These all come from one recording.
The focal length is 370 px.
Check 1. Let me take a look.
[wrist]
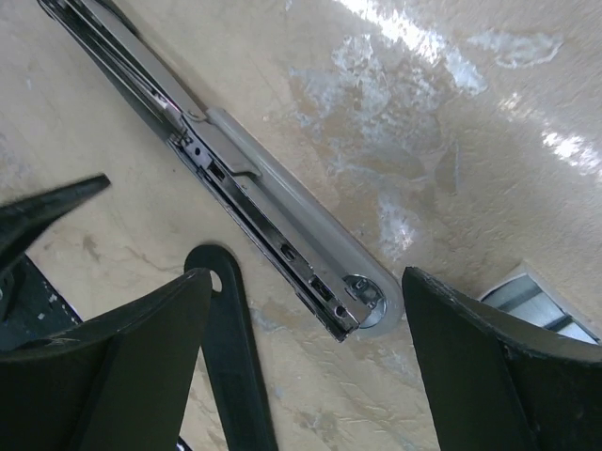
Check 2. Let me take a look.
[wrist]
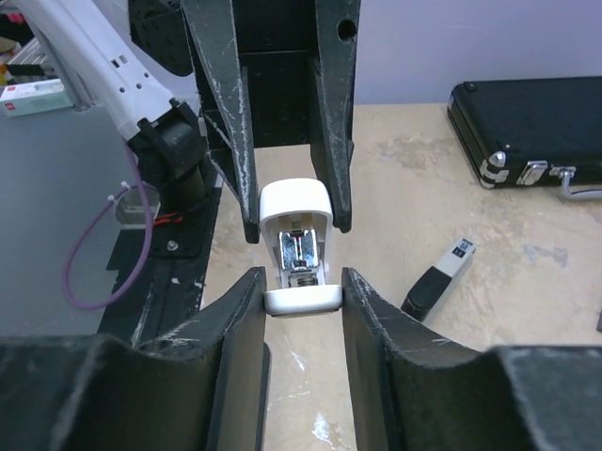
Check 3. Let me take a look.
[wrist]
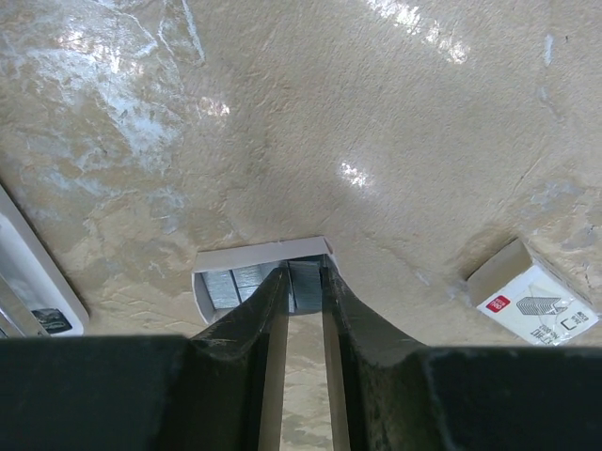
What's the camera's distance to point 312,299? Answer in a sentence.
Judging by eye, point 312,299 is 0.155 m from the camera.

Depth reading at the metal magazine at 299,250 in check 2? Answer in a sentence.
The photo places the metal magazine at 299,250 in check 2 at a depth of 0.138 m.

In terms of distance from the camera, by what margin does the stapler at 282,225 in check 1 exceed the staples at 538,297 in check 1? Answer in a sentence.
The depth of the stapler at 282,225 in check 1 exceeds that of the staples at 538,297 in check 1 by 0.035 m.

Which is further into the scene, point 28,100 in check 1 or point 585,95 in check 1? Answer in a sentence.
Checking point 28,100 in check 1 against point 585,95 in check 1, the farther from the camera turns out to be point 28,100 in check 1.

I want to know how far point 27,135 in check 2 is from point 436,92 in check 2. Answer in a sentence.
Point 436,92 in check 2 lies at a distance from point 27,135 in check 2 of about 0.753 m.

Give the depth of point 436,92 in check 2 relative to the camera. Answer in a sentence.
The photo places point 436,92 in check 2 at a depth of 0.706 m.

